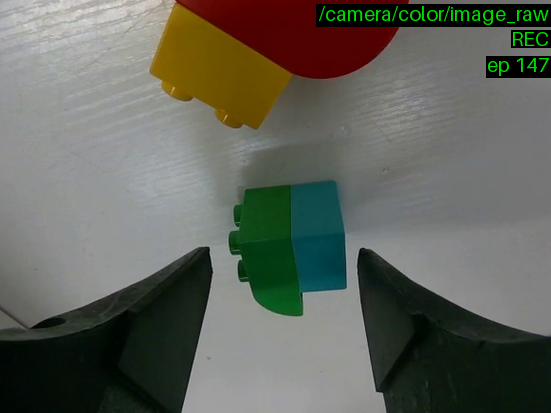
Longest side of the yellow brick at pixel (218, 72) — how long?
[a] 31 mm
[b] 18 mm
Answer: [a] 31 mm
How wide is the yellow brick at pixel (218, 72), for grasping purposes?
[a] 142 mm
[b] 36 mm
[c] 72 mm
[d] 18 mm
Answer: [d] 18 mm
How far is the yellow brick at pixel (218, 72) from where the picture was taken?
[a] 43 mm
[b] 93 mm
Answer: [b] 93 mm
